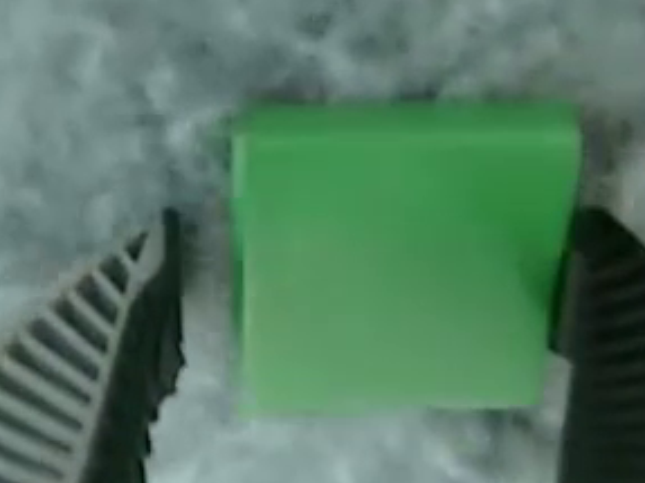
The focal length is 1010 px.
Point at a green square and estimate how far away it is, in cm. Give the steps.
Position in the image: (398, 230)
Edge pixels: (237, 258), (560, 258)
Apparent size = 560 - 237 = 323 px
Actual size ≈ 3.4 cm
Distance = focal length · actual size / apparent size = 1010 · 3.4 / 323 = 10.6 cm
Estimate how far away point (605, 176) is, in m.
0.113
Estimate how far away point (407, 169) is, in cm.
10.2
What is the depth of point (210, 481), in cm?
12.8
